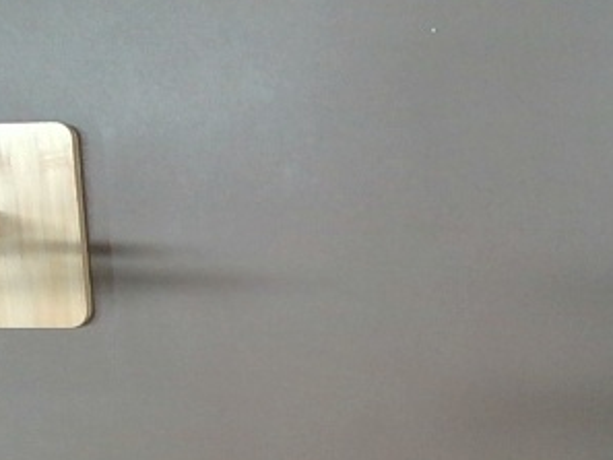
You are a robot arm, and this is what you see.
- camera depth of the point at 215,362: 0.649m
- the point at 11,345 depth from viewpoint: 0.667m
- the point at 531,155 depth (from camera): 0.610m
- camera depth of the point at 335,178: 0.628m
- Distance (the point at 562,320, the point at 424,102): 0.201m
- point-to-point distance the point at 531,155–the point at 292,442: 0.297m
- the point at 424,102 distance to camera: 0.616m
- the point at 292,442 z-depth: 0.648m
